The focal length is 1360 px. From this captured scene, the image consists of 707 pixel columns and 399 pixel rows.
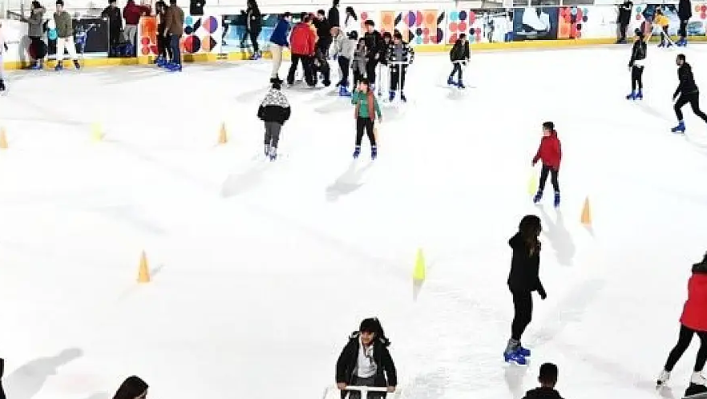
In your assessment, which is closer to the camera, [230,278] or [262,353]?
[262,353]

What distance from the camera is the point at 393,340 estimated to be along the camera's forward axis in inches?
468

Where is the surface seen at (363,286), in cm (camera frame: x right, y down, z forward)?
(10, 85, 1337)

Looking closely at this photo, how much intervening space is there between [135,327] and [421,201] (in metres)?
5.76

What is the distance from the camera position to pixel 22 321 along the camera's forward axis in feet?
39.3

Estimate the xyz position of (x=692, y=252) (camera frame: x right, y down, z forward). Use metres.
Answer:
(3.70, 0.58, 14.91)

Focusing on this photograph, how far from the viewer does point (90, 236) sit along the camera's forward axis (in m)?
14.8

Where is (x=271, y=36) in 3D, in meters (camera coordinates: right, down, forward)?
(-1.73, -3.42, 28.74)

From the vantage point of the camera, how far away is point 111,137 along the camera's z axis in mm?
20036

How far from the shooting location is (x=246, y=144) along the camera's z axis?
1983cm

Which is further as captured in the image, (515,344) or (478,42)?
(478,42)

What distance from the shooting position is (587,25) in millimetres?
34373

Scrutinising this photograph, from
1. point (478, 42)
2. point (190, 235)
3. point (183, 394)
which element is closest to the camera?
point (183, 394)

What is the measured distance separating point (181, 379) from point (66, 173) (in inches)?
296

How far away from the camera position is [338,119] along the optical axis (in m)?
22.1

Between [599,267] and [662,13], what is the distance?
21.4 meters

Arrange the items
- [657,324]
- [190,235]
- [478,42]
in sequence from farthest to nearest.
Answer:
1. [478,42]
2. [190,235]
3. [657,324]

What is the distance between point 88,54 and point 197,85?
364 centimetres

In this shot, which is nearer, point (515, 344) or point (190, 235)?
point (515, 344)

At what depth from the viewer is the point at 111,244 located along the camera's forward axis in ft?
47.5

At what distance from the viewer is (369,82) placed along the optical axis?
19.0 metres

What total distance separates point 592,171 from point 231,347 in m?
8.60

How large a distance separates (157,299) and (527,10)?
22368mm
